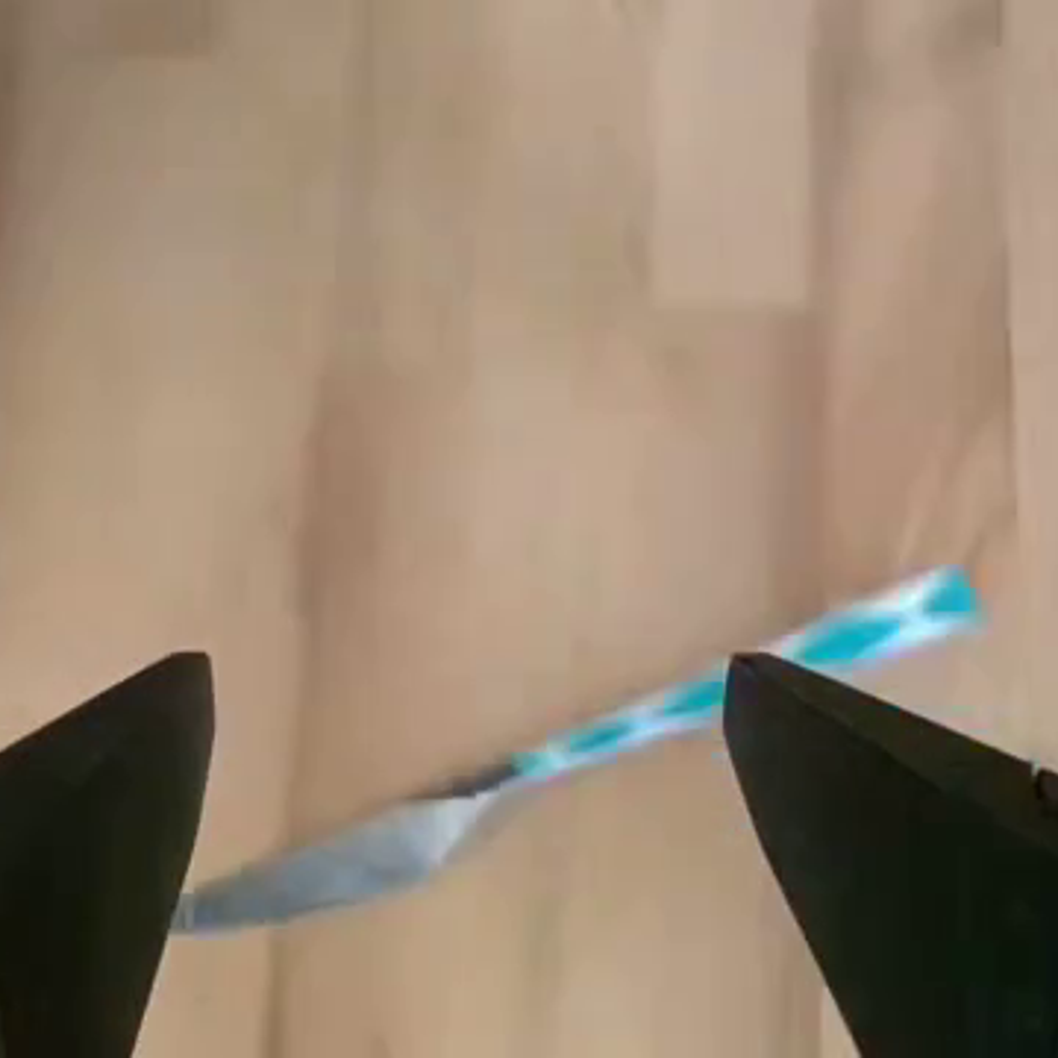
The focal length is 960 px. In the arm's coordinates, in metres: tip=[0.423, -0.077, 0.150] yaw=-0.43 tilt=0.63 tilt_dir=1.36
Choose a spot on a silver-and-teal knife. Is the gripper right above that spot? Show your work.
Silver-and-teal knife: at (624, 730)
Spot straight below the gripper: (521, 755)
Offset right in the image ≈ 0.027 m
Offset up in the image ≈ 0.007 m
Image right, in the arm's axes = (cos(yaw), sin(yaw)) = (cos(-0.43), sin(-0.43)) = (0.909, -0.417)
Image up, in the arm's axes = (-sin(yaw), cos(yaw)) = (0.417, 0.909)
Move = offset right × image right + offset up × image up = 0.027 × (0.909, -0.417) + 0.007 × (0.417, 0.909) = (0.027, -0.005) m
Goal = tip + move = (0.423, -0.077) + (0.027, -0.005) = (0.450, -0.082) m
Length of the move = √(0.027² + (-0.005)²) = 0.027 m
Lined up (within 0.02 m)? 0.027 ≥ 0.02, so no
